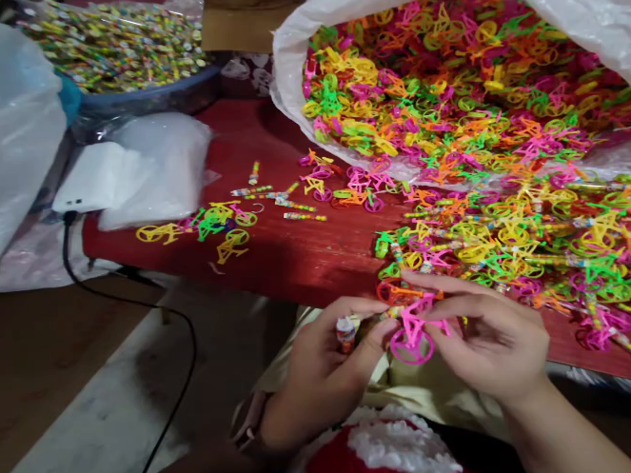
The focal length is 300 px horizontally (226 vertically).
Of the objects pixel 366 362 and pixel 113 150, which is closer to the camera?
pixel 366 362

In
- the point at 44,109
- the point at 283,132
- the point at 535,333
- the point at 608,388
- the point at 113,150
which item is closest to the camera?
the point at 535,333

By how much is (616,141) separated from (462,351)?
0.53 meters

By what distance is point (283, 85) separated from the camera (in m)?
0.41

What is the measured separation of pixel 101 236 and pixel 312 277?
30.2 cm

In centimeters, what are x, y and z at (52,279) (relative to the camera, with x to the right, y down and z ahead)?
(-34.3, 7.2, 46.7)

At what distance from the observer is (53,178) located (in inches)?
18.40

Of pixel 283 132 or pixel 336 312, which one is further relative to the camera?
pixel 283 132

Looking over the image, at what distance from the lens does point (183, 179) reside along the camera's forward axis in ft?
1.54

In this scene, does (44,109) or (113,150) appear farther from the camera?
(113,150)

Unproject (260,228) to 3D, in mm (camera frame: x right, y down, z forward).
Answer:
(-76, -17, 453)

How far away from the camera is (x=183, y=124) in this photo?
1.706 feet

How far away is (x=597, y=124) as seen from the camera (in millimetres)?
406

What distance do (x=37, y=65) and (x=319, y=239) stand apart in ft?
1.57

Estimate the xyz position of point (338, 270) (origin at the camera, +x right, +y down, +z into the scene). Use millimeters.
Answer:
(34, 60, 413)

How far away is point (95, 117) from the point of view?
1.801ft

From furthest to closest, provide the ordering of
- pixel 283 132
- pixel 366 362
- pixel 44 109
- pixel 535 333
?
pixel 283 132 > pixel 44 109 > pixel 366 362 > pixel 535 333

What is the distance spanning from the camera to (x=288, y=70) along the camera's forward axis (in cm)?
39.6

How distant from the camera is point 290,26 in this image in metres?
0.34

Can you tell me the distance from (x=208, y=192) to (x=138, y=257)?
0.495 ft

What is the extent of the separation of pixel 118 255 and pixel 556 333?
23.44 inches

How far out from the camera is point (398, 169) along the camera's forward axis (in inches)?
18.17

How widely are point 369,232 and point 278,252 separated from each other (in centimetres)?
13.6
